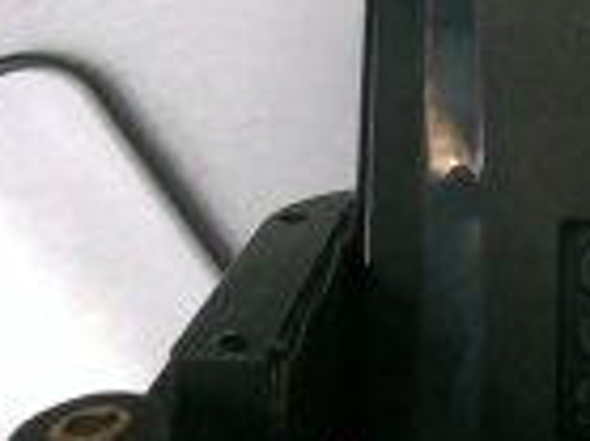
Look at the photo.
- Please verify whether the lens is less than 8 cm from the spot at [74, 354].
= no
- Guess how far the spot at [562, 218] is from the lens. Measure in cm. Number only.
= 7.5
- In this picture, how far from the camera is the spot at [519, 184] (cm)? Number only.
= 7.6
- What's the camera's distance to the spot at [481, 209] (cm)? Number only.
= 7.6
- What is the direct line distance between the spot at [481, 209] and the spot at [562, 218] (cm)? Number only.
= 0.7
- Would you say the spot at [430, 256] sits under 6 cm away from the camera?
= no
